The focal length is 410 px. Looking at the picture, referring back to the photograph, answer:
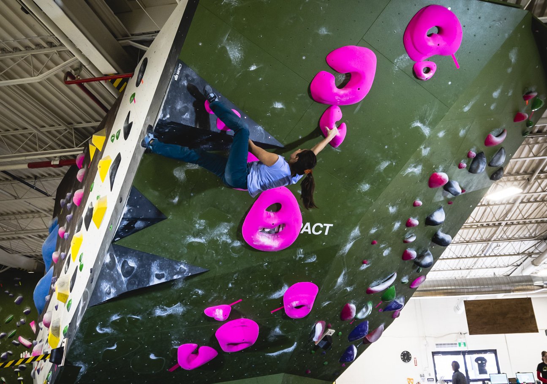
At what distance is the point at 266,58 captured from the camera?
2.88 m

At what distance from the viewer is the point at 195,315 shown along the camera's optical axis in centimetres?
364

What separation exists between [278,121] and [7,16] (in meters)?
4.61

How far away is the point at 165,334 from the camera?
3.66 metres

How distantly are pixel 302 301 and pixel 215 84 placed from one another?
224 cm

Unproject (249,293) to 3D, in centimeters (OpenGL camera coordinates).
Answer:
(-22, -93, -374)

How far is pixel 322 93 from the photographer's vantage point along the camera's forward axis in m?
2.97

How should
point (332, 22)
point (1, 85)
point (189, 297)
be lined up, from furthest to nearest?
point (1, 85)
point (189, 297)
point (332, 22)

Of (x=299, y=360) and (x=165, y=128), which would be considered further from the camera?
(x=299, y=360)

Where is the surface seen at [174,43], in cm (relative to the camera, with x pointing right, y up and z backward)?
(-69, 104, -286)

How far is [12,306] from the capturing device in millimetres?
10375

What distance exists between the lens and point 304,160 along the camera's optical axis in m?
3.01

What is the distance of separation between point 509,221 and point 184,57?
1309cm

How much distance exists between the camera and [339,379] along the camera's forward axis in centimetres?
1652

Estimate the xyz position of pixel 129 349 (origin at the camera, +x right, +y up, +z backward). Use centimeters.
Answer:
(-128, -140, -364)

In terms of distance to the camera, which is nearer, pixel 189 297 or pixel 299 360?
pixel 189 297

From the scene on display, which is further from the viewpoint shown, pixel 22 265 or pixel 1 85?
pixel 22 265

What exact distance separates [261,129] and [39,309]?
4.57 meters

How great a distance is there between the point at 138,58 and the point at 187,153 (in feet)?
10.3

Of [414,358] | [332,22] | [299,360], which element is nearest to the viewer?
[332,22]

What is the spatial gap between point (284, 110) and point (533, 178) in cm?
1021

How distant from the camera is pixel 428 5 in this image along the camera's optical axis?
295 cm

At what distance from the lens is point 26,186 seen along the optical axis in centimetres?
1013
